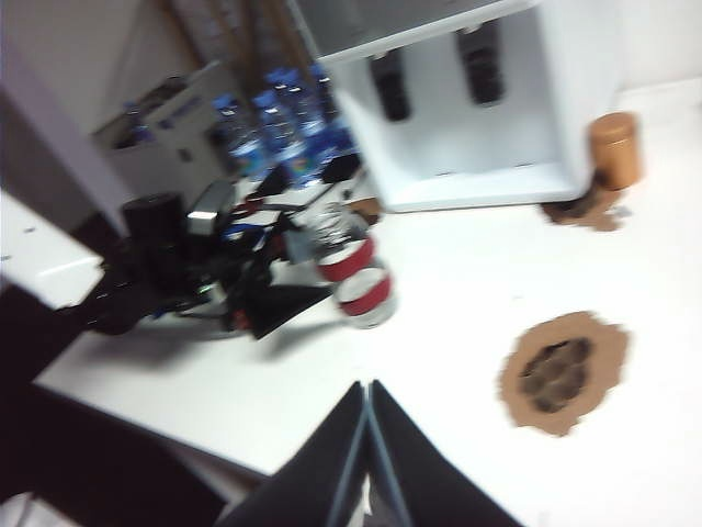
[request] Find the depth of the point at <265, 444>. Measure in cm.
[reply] 46.9 cm
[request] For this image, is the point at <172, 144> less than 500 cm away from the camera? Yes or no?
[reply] yes
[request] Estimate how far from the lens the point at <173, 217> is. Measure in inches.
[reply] 19.4 in
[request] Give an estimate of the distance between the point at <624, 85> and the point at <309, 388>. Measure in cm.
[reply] 55.1 cm
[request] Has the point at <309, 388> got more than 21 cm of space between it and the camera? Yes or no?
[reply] yes
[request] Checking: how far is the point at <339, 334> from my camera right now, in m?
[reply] 0.537 m
